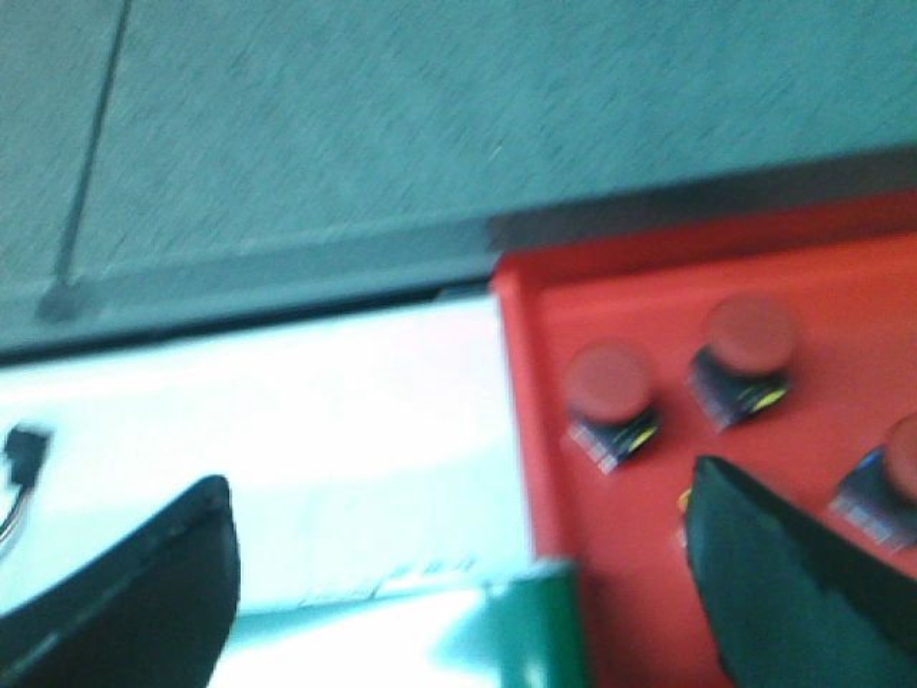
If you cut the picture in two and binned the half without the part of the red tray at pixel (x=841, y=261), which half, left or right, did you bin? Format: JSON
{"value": "left"}

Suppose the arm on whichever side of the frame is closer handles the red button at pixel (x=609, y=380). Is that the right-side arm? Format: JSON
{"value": "yes"}

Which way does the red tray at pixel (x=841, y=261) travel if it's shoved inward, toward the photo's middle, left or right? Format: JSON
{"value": "left"}

